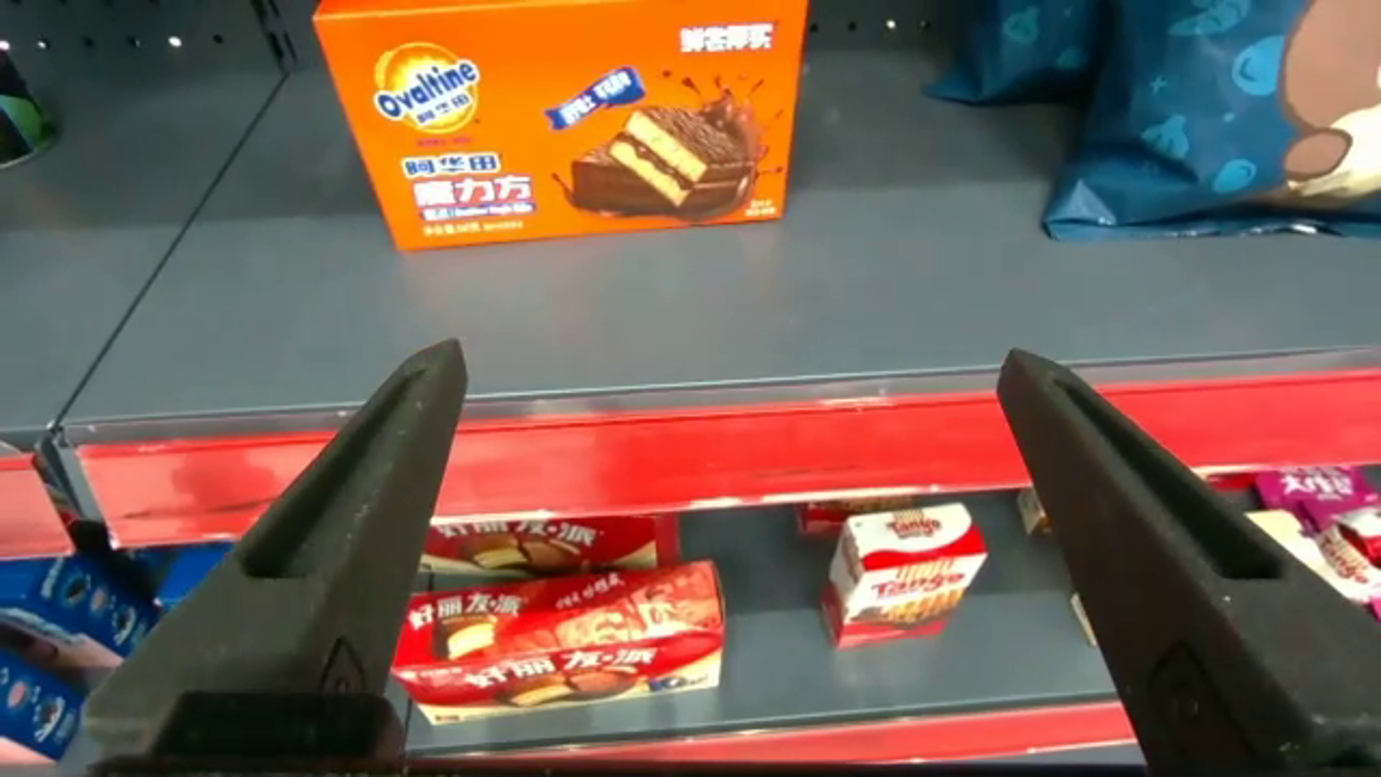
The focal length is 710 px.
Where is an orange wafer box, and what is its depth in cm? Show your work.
Pixel: (566, 119)
Edge pixels: (352, 125), (790, 125)
Span in the image = 790 - 352 = 438 px
True span ≈ 17.4 cm
Depth = focal length × true span / span in the image = 710 × 17.4 / 438 = 28.2 cm
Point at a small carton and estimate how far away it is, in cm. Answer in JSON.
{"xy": [903, 573], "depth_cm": 54.1}
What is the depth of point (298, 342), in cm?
27.7
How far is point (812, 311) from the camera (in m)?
0.289
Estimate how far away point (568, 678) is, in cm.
54.3
